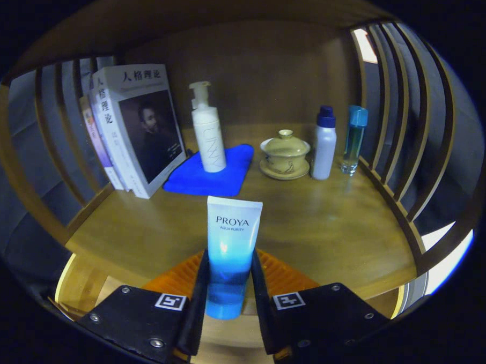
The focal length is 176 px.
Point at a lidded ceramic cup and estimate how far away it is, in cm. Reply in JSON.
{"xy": [285, 152], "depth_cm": 24.0}
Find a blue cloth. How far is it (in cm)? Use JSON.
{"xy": [210, 178], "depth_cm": 27.7}
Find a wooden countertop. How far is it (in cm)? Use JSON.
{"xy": [325, 230], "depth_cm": 17.8}
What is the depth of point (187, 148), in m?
0.39
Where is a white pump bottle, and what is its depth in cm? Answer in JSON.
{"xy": [207, 131], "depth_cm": 26.2}
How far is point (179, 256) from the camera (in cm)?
17.5
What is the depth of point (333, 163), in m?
0.30
